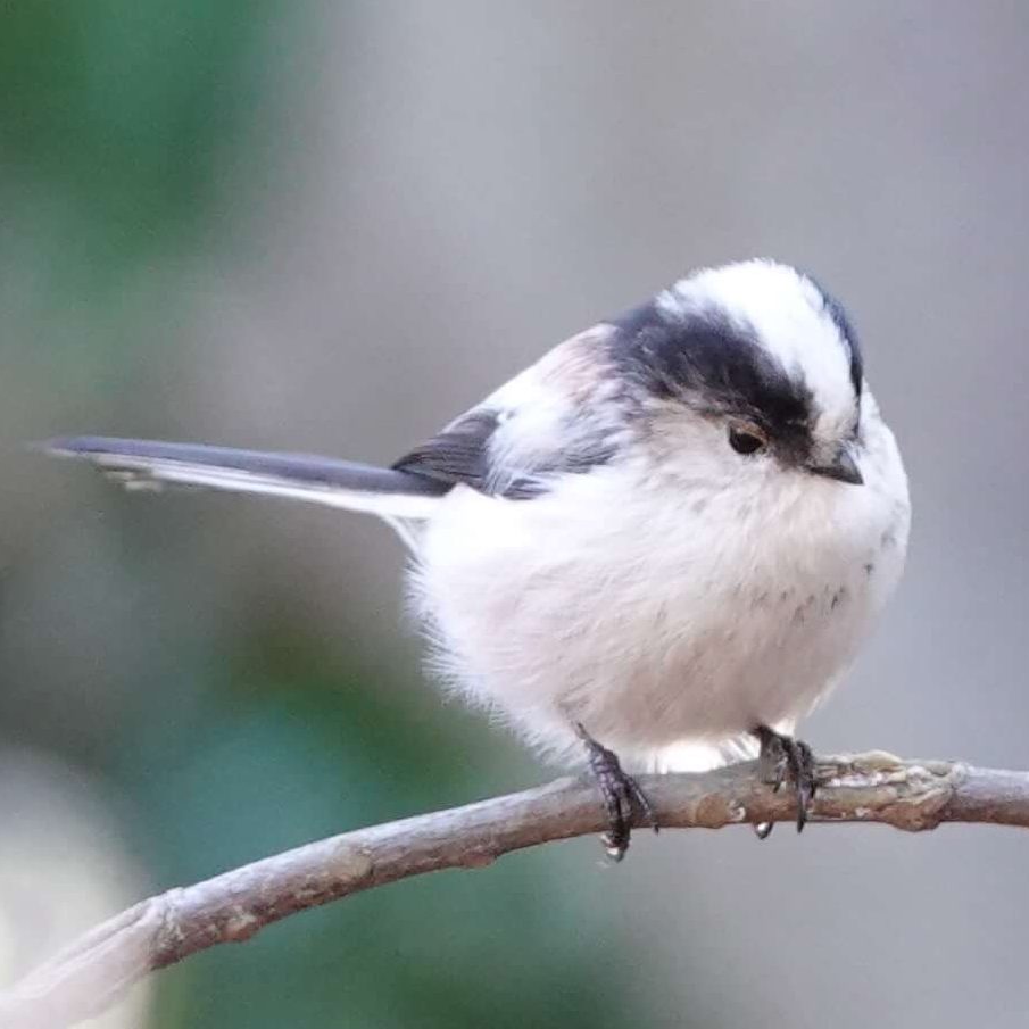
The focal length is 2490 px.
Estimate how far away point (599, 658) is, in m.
0.307
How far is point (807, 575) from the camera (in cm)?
29.8
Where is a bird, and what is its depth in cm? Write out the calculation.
Pixel: (633, 530)
Opposite edges: (46, 447), (910, 517)
Apparent span = √((910 - 46)² + (517 - 447)²) = 867 px
Physical span ≈ 10.8 cm
Distance from the camera = focal length × physical span / apparent span = 2490 × 10.8 / 867 = 31.0 cm
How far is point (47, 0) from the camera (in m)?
0.339
